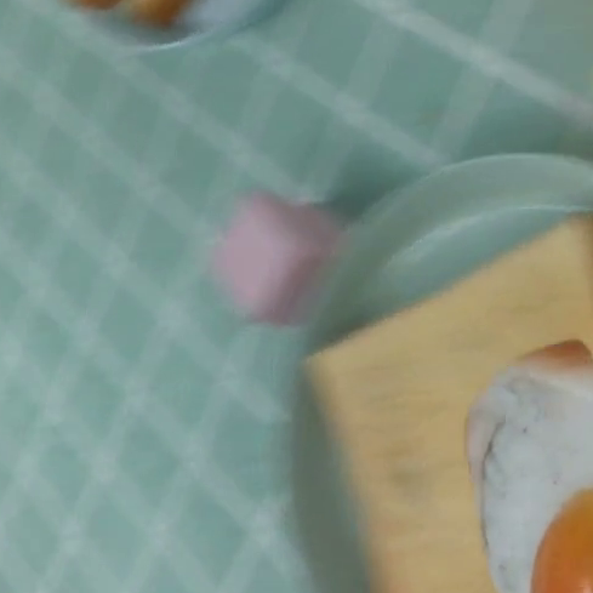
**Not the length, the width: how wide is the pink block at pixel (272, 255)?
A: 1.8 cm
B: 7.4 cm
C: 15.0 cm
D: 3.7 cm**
D

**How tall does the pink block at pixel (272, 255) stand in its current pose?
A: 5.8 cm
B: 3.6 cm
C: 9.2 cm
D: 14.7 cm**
B

